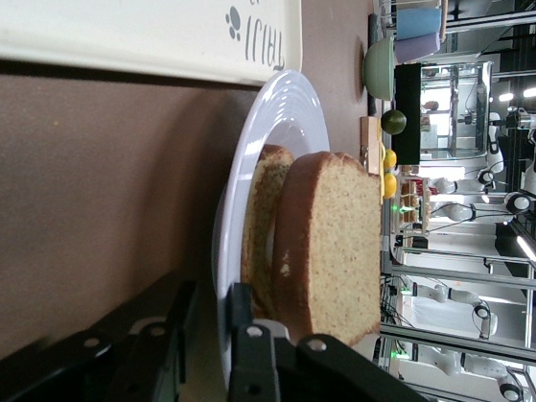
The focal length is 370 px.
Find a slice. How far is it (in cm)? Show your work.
Pixel: (275, 161)
Endpoints: (254, 309), (274, 145)
Apparent span = √((274 − 254)² + (309 − 145)²) = 165 px
True span ≈ 9.5 cm
Depth = focal length × true span ÷ apparent span = 370 × 9.5 ÷ 165 = 21.3 cm
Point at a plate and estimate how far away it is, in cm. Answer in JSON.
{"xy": [286, 114], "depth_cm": 22.7}
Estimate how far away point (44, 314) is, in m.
0.111
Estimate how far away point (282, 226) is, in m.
0.177
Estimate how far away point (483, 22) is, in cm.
157.4
